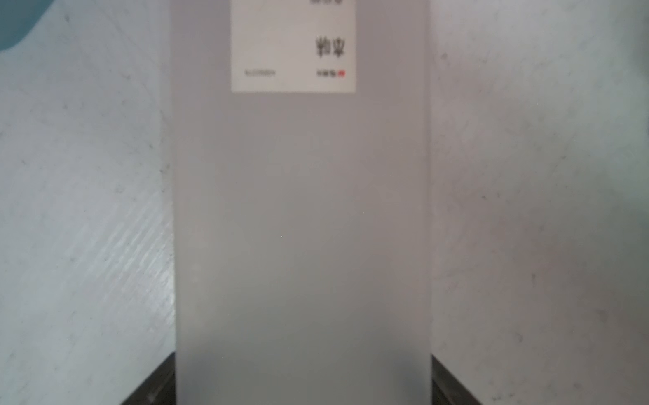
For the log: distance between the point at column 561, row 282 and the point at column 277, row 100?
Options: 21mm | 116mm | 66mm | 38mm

116mm

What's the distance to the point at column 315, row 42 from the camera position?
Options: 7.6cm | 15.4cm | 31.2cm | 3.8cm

7.6cm

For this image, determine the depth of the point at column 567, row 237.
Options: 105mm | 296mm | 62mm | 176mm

105mm

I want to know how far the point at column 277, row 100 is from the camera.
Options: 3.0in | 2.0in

3.0in

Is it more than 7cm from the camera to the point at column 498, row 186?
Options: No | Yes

Yes

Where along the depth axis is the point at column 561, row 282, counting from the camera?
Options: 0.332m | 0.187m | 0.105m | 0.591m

0.105m

